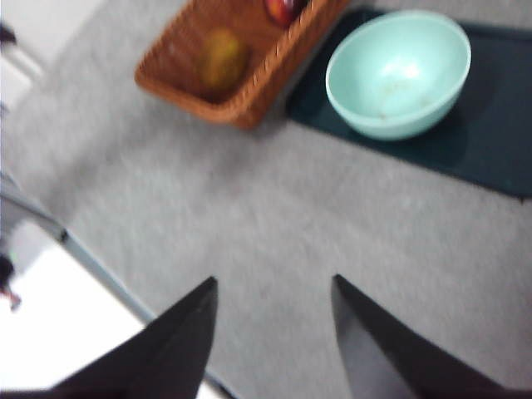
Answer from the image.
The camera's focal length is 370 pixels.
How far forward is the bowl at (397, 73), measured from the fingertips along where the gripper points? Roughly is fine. about 301 millimeters
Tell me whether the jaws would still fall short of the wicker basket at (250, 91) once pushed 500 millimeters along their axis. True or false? false
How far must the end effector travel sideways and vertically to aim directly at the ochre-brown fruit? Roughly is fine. 60 millimeters to the left, then 67 millimeters up
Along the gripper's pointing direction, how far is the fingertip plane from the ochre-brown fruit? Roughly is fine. about 359 millimeters
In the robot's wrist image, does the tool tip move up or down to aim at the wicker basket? up
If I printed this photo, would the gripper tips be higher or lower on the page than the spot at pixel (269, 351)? higher
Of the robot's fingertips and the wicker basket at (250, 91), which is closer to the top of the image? the wicker basket at (250, 91)
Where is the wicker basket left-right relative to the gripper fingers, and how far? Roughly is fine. 22 millimeters to the left
